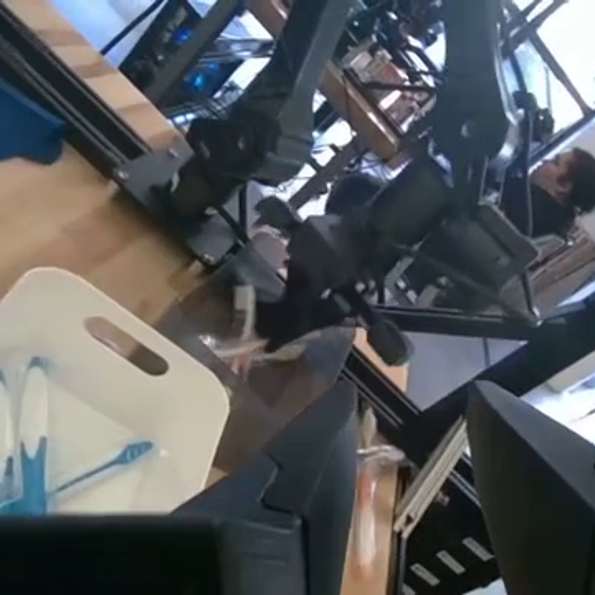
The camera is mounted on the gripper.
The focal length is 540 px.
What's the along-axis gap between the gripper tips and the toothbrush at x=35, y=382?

approx. 7.4 inches

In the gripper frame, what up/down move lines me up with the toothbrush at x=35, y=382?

down by 3.9 inches

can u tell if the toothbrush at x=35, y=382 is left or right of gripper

left

